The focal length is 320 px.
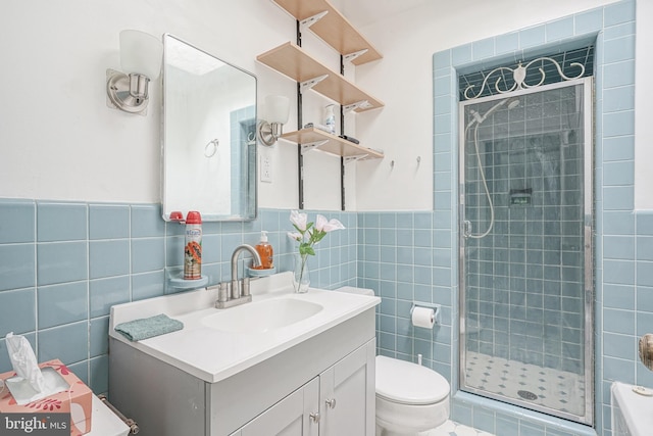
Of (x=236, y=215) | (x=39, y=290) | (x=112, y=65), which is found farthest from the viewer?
(x=236, y=215)

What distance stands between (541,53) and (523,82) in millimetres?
151

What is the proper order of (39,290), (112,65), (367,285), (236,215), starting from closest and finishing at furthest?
(39,290), (112,65), (236,215), (367,285)

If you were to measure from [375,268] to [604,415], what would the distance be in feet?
4.26

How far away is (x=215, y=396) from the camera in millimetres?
703

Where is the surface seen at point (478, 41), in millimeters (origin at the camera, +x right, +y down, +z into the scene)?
(846, -985, 1812)

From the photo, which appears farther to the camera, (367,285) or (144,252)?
(367,285)

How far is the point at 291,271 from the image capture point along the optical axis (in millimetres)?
1627

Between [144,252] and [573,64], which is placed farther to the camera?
[573,64]

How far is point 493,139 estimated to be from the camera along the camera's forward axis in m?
1.89

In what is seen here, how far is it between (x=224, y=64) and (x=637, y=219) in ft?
6.23

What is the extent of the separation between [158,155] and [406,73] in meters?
1.58

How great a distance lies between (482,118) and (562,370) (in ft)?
4.74

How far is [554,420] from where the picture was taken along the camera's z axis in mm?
1654

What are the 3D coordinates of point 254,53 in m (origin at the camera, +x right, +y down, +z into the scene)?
(-0.33, -0.75, 1.49)

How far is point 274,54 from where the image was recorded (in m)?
1.45

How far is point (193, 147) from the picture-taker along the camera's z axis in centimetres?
120

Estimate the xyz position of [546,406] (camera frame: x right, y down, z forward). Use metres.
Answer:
(1.17, 1.00, 1.72)

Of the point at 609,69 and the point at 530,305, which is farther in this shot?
the point at 530,305

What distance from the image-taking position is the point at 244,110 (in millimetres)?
1403

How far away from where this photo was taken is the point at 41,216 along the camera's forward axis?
2.74 ft

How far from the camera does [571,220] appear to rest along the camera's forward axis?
1688mm

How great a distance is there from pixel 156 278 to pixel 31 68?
664 millimetres
